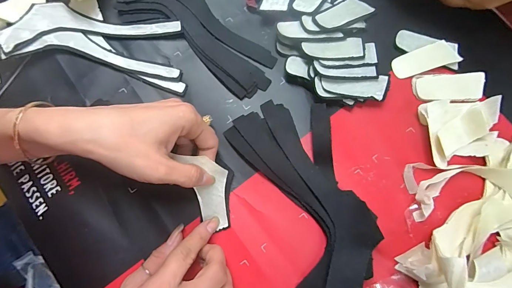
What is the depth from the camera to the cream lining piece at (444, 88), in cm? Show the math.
Opposite edges: (412, 90), (484, 86)
Real span across the view ~ 7.5 cm
Span in pixels = sqrt((484 - 412)**2 + (90 - 86)**2) = 72 px
Focal length ~ 280 px
Distance = focal length * real span / span in pixels = 280 * 7.5 / 72 = 29.2 cm
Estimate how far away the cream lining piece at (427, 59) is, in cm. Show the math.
Opposite edges: (392, 71), (456, 51)
Real span across the view ~ 7.1 cm
Span in pixels = sqrt((456 - 392)**2 + (71 - 51)**2) = 67 px
Distance = focal length * real span / span in pixels = 280 * 7.1 / 67 = 29.7 cm
